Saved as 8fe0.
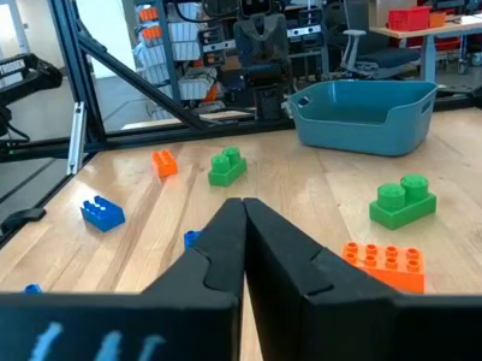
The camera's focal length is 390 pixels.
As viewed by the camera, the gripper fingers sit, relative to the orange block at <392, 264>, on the left.
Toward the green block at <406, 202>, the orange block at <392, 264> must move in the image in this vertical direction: up.
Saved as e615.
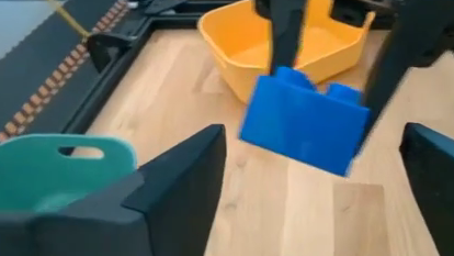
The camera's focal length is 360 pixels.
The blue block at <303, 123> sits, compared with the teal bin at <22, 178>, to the right in the photo.
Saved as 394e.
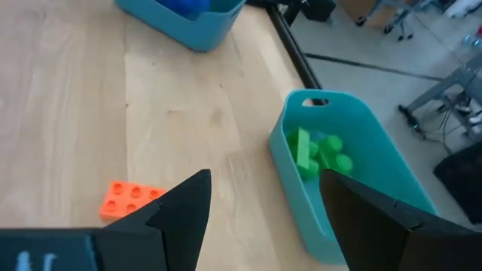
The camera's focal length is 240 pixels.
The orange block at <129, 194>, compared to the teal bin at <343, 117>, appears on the left side in the image.
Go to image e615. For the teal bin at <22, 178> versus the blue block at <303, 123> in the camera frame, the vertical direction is down.
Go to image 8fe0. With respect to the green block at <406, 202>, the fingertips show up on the left side of the frame.
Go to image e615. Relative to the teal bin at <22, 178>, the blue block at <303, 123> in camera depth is closer.
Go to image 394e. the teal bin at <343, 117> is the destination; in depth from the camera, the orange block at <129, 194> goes farther
